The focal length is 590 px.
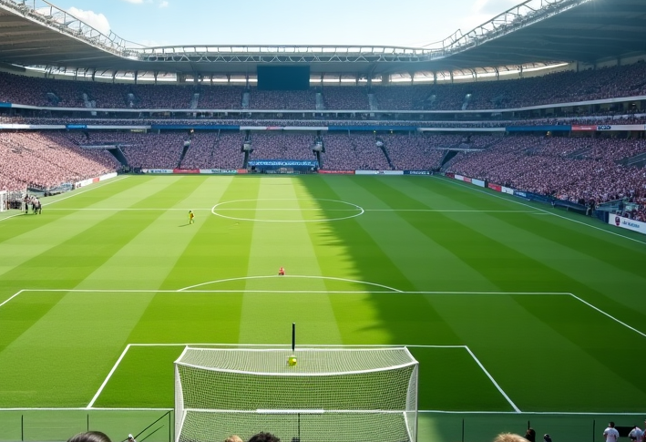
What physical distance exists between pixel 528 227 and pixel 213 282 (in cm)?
2460

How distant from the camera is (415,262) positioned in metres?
31.6

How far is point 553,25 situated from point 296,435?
5200cm

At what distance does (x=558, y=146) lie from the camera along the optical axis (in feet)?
228

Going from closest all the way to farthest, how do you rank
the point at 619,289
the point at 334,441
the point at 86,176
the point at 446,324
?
the point at 334,441
the point at 446,324
the point at 619,289
the point at 86,176

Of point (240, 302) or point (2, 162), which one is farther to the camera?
point (2, 162)

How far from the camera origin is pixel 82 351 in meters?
18.6

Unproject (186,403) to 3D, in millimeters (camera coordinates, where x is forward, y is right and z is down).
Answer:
(14765, -3497, 4644)

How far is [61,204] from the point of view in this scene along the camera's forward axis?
1932 inches

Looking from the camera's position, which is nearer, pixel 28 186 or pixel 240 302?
pixel 240 302

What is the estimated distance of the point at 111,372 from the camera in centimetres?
1714

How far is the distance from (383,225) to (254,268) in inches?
583

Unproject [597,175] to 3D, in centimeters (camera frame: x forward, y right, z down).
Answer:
(5434, 2360, -397)

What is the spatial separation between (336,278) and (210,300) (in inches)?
258

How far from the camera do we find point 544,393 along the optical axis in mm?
17221

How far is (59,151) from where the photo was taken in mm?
71483

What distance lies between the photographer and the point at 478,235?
39036 millimetres

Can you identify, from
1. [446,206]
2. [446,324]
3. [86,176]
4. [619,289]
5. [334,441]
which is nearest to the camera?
[334,441]

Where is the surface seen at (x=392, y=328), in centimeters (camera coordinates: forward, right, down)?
(2154, 241, 384)

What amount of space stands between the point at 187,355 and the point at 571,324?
46.8ft

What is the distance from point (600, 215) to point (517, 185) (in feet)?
53.2

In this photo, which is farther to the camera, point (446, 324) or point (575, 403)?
point (446, 324)

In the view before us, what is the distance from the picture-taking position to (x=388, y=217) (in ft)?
150
